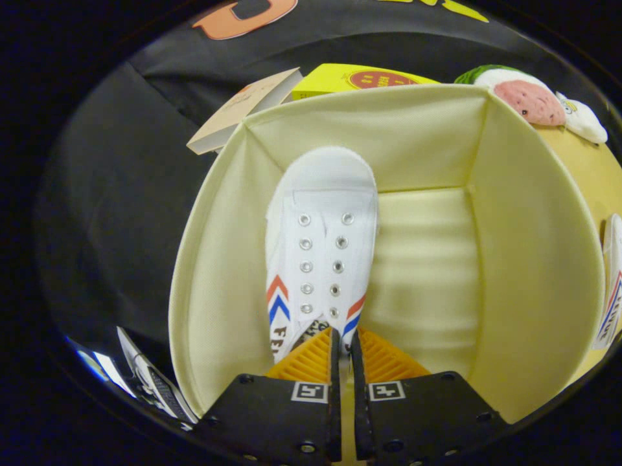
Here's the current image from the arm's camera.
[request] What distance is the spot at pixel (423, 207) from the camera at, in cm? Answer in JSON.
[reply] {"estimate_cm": 21.8}
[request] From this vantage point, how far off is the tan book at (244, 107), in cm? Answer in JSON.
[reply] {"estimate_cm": 26.0}
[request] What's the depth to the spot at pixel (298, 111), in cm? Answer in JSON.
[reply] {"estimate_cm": 11.4}
